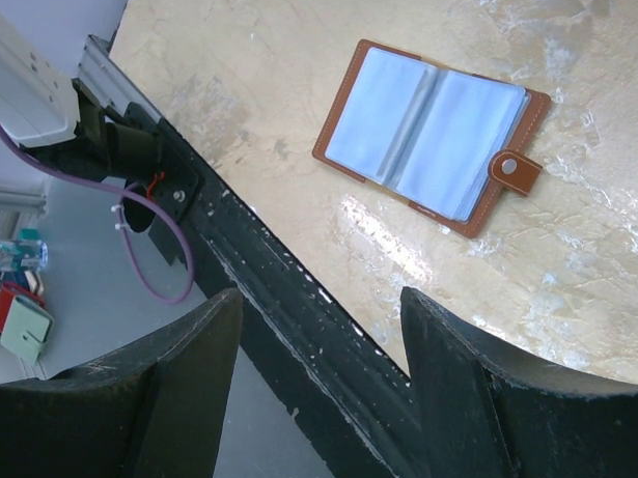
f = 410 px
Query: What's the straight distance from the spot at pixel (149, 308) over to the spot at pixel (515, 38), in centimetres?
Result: 47.7cm
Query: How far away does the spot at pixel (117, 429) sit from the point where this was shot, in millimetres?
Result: Its depth is about 61mm.
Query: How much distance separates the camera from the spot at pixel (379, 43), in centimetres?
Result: 34.0cm, roughly.
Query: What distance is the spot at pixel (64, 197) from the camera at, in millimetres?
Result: Somewhere near 676mm.
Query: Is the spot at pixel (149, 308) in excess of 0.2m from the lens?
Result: yes
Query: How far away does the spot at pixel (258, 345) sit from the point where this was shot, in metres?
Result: 0.398m.
